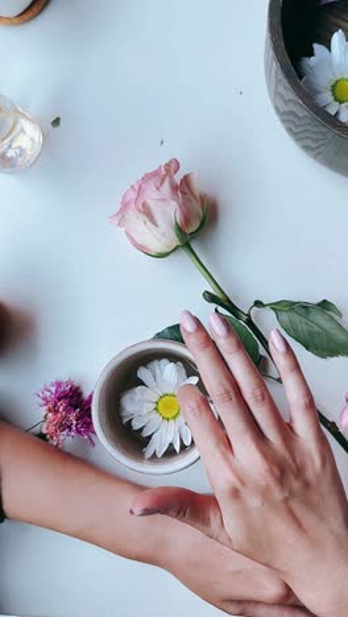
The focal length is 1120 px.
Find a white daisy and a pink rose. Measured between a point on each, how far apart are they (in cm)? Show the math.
White daisy: at (158, 406), depth ≈ 69.5 cm
Pink rose: at (161, 210), depth ≈ 67.7 cm
Offset in the image plane ≈ 12.0 cm
Depth offset = 69.5 - 67.7 = 1.8 cm
Distance = sqrt(offset in the image plane^2 + depth offset^2) = sqrt(12.0^2 + 1.8^2) = 12.1 cm
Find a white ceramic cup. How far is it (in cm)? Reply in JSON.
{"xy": [111, 410], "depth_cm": 68.2}
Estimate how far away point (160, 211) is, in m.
0.677
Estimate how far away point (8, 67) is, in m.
0.750
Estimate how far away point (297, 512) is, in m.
0.644
